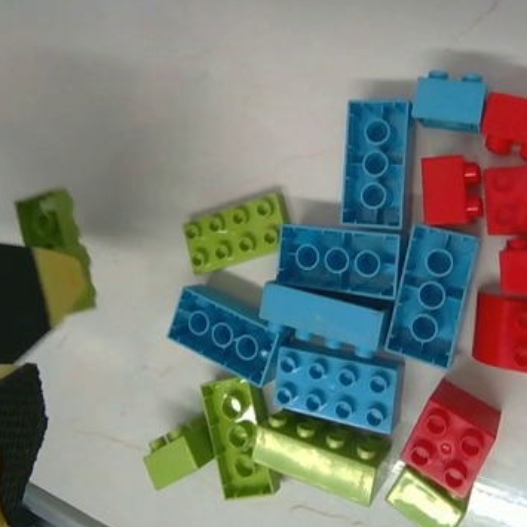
Does a push to the right in the image carry the light blue brick near x=441, y=256 toward or away from the lime green brick near x=233, y=404?
Answer: Away from
Sorting the light blue brick near x=441, y=256 and the lime green brick near x=233, y=404 by pixel row counted from the top, smallest first, which ends up first in the list: the light blue brick near x=441, y=256 or the lime green brick near x=233, y=404?
Answer: The light blue brick
Would the light blue brick near x=441, y=256 have to move leftward in the picture to reach its centre?
Answer: Yes
